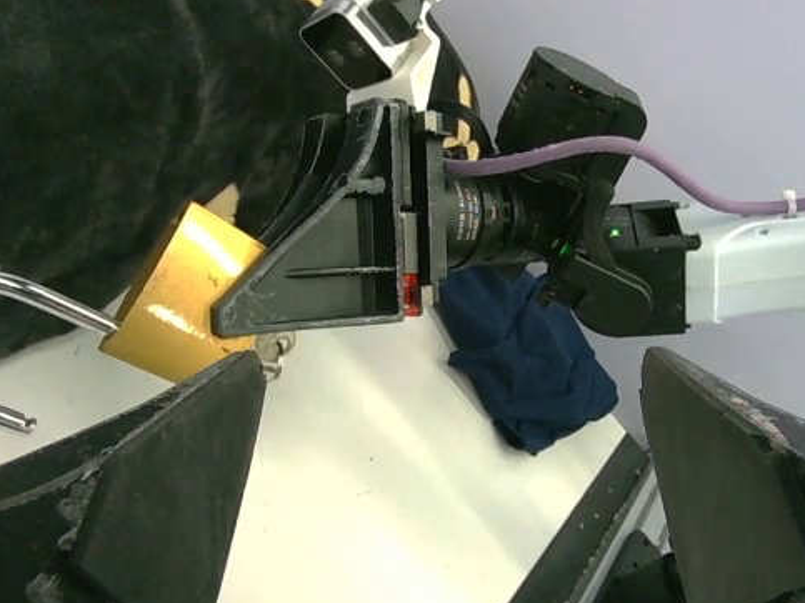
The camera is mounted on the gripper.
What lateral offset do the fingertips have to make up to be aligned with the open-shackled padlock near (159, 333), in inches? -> left by 4.4
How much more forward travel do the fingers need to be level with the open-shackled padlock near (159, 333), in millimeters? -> 62
